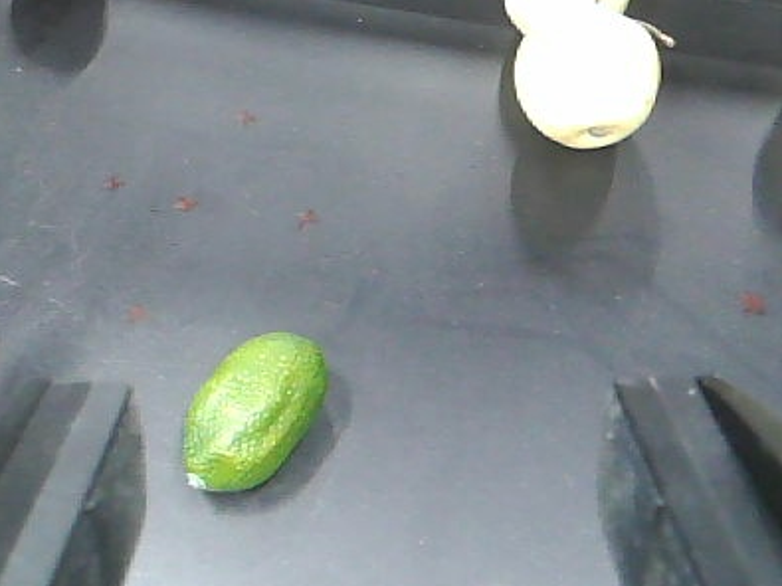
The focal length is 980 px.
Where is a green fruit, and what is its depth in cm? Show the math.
Pixel: (260, 402)
Edge pixels: (196, 488), (304, 339)
Size in the image = sqrt((304 - 196)**2 + (488 - 339)**2) = 184 px
Real size ~ 8.2 cm
Distance from the camera = focal length * real size / size in the image = 980 * 8.2 / 184 = 43.7 cm
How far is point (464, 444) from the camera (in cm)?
47.6
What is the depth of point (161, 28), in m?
0.69
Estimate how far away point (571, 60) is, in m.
0.56
